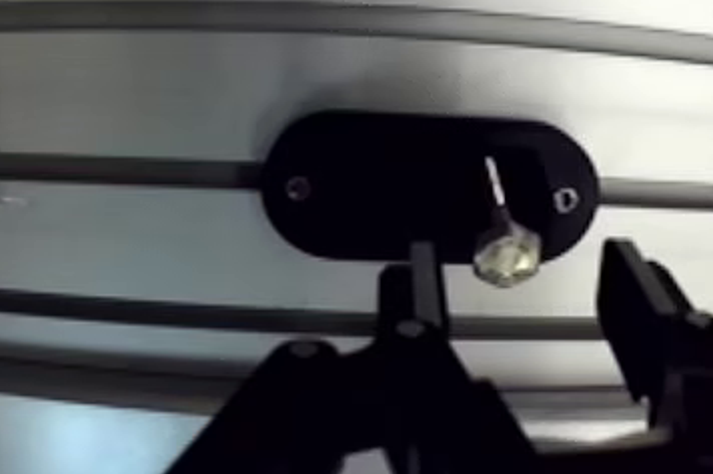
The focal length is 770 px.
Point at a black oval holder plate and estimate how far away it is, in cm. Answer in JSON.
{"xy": [343, 189], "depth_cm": 22.9}
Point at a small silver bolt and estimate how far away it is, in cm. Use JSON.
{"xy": [505, 245], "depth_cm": 19.3}
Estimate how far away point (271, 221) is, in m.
0.231
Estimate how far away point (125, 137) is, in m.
0.232
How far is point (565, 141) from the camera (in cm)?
23.2
